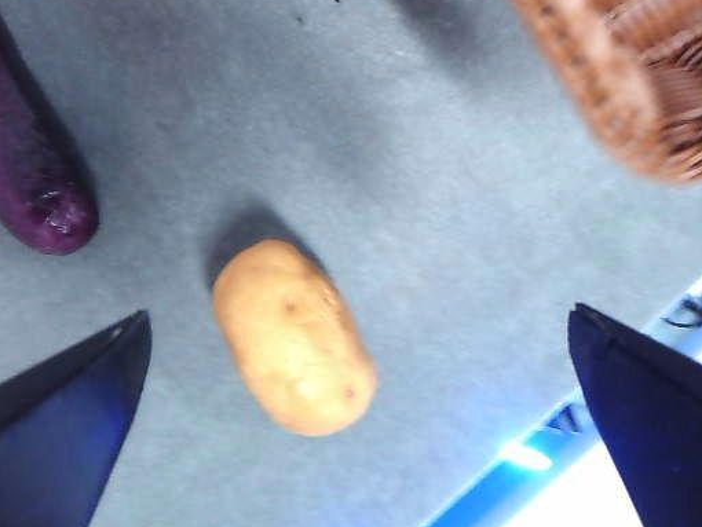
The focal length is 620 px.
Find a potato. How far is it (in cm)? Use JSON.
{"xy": [295, 337], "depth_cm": 26.1}
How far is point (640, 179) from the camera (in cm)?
36.5
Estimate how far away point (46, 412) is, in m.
0.09
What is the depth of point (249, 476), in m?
0.30
